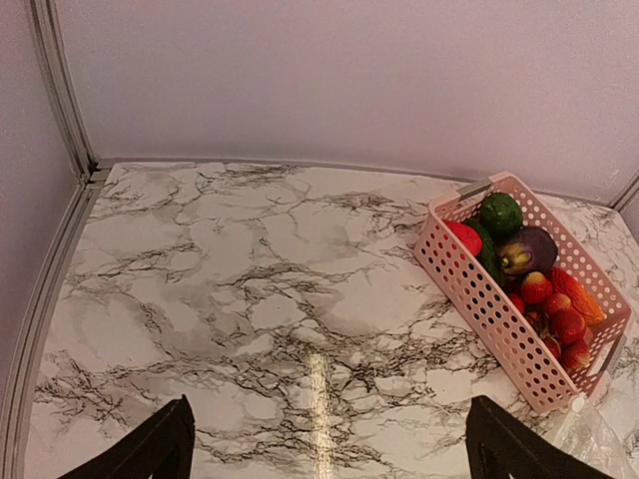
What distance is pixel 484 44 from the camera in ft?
1.250

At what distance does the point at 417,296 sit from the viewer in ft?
1.292

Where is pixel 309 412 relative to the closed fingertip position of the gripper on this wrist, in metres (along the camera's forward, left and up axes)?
(0.201, 0.017, -0.105)

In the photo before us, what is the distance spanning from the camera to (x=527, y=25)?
0.350 m

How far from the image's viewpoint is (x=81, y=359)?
0.276m

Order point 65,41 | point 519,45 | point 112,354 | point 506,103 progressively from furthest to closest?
point 506,103 → point 519,45 → point 65,41 → point 112,354

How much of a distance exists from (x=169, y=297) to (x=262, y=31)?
0.340 meters

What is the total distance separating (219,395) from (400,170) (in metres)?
0.451

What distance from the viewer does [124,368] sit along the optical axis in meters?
0.283

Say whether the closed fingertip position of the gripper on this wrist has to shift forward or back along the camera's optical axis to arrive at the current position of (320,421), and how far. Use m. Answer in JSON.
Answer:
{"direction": "forward", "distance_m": 0.197}

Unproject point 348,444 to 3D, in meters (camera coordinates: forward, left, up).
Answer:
(0.280, -0.022, -0.187)

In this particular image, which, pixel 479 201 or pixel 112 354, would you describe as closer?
pixel 112 354

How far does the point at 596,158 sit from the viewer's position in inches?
21.59

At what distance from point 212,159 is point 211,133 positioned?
1.84 inches

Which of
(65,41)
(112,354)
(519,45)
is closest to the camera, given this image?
(112,354)

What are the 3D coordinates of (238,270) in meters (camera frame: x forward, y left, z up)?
(0.377, 0.100, -0.028)

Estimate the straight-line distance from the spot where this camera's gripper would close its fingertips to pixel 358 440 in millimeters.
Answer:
233

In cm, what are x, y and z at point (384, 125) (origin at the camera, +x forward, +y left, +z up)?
(49.3, -9.1, 18.7)

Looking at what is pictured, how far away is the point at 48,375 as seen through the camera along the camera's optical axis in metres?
0.255

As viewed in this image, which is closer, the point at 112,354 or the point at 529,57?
the point at 112,354

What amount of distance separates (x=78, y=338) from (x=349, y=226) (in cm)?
36.2

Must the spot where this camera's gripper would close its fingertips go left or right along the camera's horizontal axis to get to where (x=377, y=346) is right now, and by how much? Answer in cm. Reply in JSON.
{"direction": "right", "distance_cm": 5.5}

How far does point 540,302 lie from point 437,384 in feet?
0.530

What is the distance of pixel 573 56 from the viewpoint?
0.378 meters

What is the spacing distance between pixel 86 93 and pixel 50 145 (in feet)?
0.308

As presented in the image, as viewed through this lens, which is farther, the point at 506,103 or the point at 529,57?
the point at 506,103

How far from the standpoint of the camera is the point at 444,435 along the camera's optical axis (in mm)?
294
